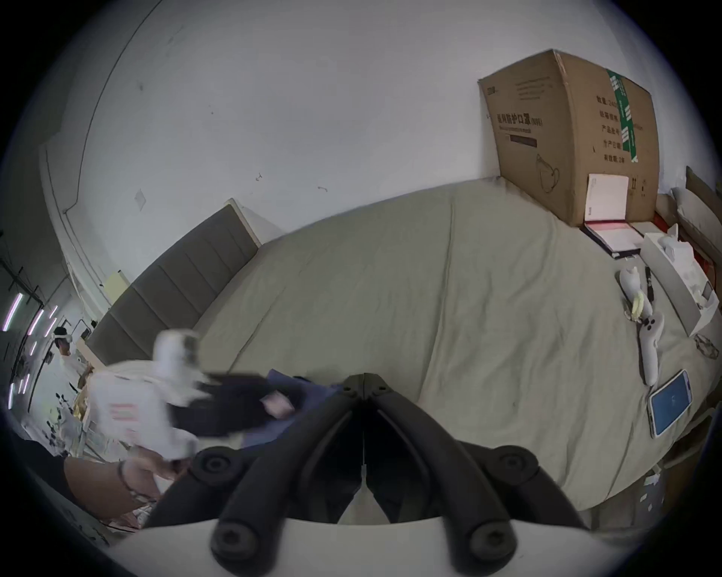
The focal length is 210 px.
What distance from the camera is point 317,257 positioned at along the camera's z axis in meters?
0.767

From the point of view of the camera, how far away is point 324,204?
1.120 m

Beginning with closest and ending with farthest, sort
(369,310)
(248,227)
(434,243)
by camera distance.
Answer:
(369,310), (434,243), (248,227)

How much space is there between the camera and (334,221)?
104.9cm

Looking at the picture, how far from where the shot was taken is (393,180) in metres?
0.978

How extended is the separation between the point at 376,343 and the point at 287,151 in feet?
3.534

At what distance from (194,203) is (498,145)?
194.1cm

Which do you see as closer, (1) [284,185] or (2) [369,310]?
(2) [369,310]

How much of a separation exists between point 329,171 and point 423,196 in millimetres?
496

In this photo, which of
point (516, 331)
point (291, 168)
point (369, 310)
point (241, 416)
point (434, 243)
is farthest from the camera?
point (291, 168)

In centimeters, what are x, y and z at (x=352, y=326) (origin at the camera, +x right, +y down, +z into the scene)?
(-1.8, 7.8, 43.8)

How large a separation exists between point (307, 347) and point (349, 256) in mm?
345

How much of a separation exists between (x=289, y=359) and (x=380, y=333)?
0.205 meters

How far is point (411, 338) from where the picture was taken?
1.186 feet

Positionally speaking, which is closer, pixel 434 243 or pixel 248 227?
pixel 434 243

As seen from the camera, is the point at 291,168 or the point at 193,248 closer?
the point at 193,248

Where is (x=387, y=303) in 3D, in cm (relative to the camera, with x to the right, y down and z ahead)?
(5.6, 3.1, 45.1)

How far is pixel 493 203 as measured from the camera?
622 millimetres

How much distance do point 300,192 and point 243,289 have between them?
2.032 ft

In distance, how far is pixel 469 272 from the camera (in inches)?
16.76

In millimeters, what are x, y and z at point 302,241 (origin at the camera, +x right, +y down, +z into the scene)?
(-287, -232, 1002)

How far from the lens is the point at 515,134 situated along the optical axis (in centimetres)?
52.4

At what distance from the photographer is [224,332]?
2.056 feet
